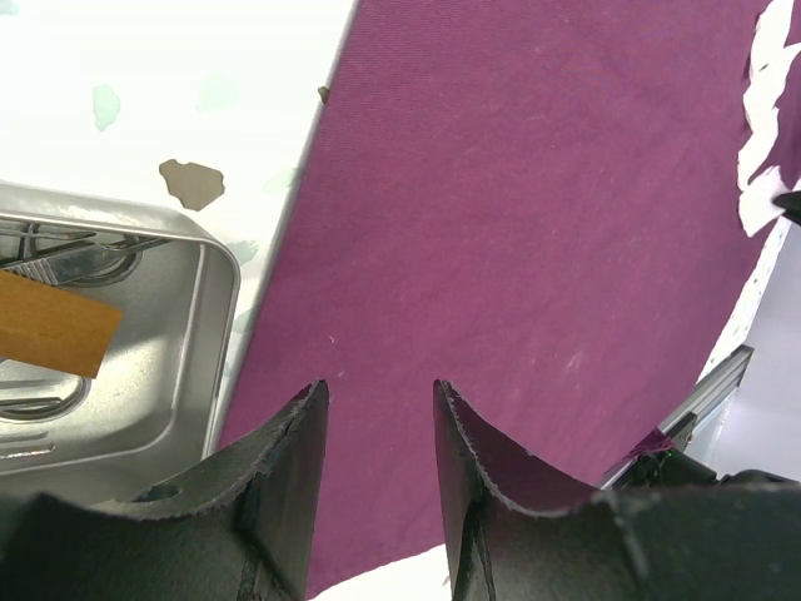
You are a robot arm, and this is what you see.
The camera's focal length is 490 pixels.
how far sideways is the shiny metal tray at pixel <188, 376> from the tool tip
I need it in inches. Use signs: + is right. -2.7
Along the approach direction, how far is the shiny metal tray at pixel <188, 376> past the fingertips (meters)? 0.015
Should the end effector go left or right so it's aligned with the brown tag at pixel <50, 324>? left
